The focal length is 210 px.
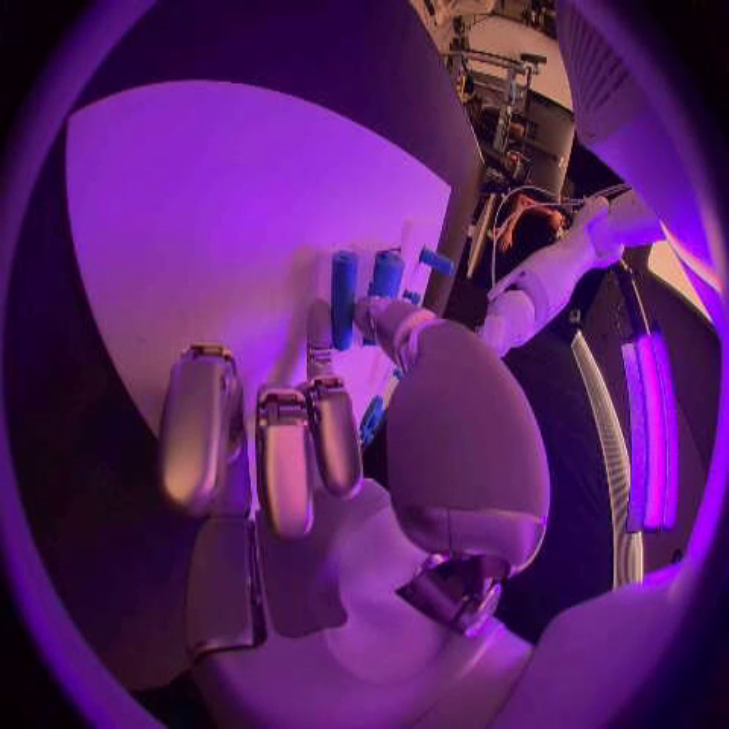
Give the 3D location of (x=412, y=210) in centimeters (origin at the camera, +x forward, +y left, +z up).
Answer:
(19.1, -5.5, 13.0)

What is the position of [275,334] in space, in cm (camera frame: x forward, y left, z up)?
(11.4, 5.0, 1.3)

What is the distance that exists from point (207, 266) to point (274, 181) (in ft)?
0.140

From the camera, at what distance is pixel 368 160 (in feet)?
0.375

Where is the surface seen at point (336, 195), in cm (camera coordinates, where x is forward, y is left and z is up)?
(10.8, 1.4, 8.1)

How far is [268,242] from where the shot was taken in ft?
0.284

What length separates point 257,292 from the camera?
93mm

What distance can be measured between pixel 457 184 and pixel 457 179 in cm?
1.0

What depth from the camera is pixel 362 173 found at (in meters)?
0.116

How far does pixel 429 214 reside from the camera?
232mm

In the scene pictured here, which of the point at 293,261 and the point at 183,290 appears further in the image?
the point at 293,261

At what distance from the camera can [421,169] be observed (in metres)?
0.175

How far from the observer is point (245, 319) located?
9.3cm

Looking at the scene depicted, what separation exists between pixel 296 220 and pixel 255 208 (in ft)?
0.081

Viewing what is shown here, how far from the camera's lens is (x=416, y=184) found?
179mm

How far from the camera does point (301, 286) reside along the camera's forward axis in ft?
0.383

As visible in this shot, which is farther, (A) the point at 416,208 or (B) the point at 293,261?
(A) the point at 416,208

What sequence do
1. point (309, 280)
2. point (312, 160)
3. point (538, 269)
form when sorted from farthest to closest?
point (538, 269) → point (309, 280) → point (312, 160)

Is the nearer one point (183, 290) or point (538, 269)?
point (183, 290)

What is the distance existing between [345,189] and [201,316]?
101 millimetres

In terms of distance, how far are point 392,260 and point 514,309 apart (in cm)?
34.4

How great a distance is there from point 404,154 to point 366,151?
0.058 meters

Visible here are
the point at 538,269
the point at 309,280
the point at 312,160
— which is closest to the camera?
the point at 312,160
